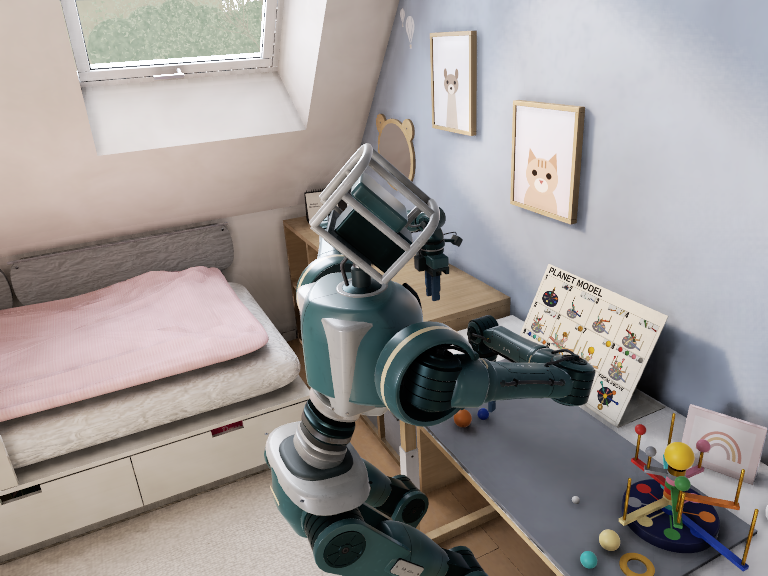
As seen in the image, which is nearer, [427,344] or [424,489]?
[427,344]

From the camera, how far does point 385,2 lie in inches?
89.96

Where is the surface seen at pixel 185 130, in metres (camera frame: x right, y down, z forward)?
(-0.840, -0.666, 2.488)

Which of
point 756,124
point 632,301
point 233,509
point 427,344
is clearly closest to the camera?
point 427,344

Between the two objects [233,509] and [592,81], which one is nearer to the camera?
[592,81]

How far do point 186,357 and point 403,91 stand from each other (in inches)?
53.69

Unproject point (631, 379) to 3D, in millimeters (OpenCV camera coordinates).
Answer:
(611, 226, 1452)

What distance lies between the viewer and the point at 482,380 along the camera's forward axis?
996 mm

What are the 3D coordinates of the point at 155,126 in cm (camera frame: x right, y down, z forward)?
(-94.8, -67.0, 244.0)

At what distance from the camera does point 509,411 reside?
1.537m

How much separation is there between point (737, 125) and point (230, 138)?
1.970 m

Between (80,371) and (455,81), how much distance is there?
1.661 meters

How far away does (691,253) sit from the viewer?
1381 millimetres

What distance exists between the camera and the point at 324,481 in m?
1.165

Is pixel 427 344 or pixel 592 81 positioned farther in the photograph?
pixel 592 81

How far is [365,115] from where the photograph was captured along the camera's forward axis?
2778 mm

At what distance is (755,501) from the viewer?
1.220 meters

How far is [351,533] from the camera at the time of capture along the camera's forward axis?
3.675 ft

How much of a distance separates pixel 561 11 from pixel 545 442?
112.5 cm

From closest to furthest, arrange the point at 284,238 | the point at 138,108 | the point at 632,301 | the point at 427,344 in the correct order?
the point at 427,344 → the point at 632,301 → the point at 138,108 → the point at 284,238

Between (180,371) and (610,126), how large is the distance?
1613 millimetres

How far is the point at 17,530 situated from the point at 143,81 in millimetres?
1737

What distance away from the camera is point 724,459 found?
4.228 feet
